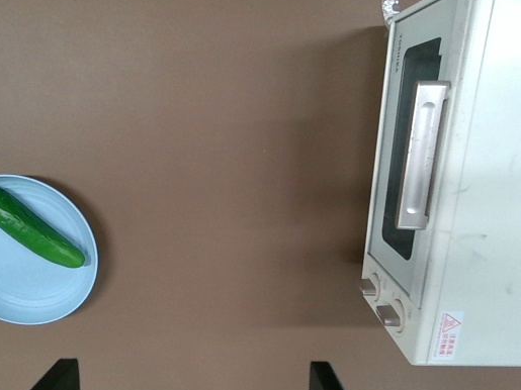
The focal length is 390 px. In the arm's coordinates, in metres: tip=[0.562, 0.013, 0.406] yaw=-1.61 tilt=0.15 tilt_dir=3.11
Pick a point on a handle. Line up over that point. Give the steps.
Handle: pixel (421, 155)
Where the gripper would land: (219, 187)
Error right in the picture: about 0.185 m
Error up in the picture: about 0.058 m
Picture right, in the arm's axes = (cos(yaw), sin(yaw)) = (cos(-1.61), sin(-1.61)) = (-0.039, -0.999)
Picture up, in the arm's axes = (-sin(yaw), cos(yaw)) = (0.999, -0.039)
Move = error right * picture right + error up * picture up = 0.185 * (-0.039, -0.999) + 0.058 * (0.999, -0.039) = (0.051, -0.187) m
Target = tip + move = (0.562, 0.013) + (0.051, -0.187) = (0.613, -0.174) m
Length of the move = sqrt(0.051^2 + (-0.187)^2) = 0.194 m
Lined up before moving (within 0.02 m)? 0.194 >= 0.02, so no
